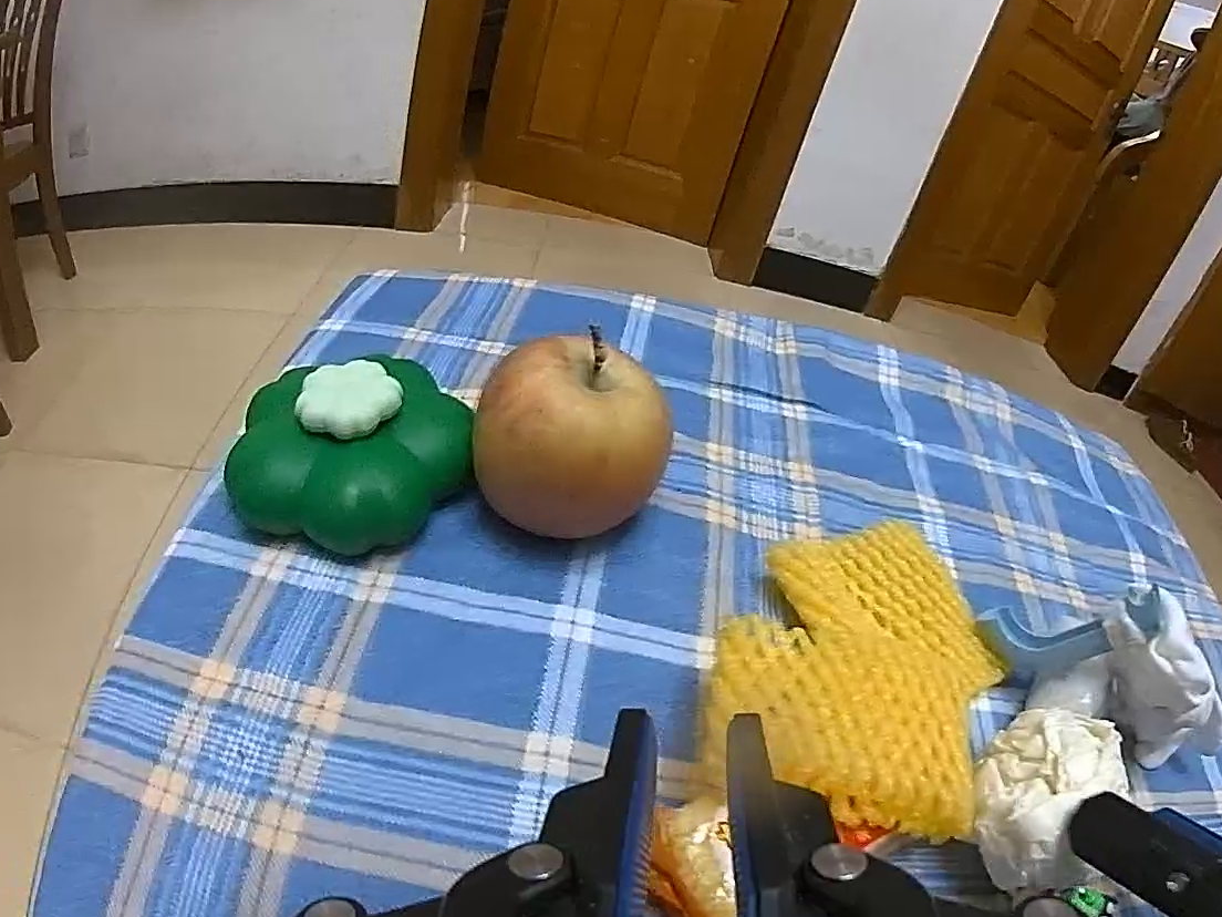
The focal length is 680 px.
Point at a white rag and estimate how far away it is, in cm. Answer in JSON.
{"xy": [1166, 696], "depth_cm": 20.0}
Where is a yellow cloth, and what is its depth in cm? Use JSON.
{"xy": [859, 696], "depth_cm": 18.4}
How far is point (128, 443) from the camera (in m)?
0.860
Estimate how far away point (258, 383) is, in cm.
104.0
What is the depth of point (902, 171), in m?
1.539
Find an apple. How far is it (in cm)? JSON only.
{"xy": [570, 421], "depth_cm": 20.1}
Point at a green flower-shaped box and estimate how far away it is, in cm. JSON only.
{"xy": [361, 496], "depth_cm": 19.6}
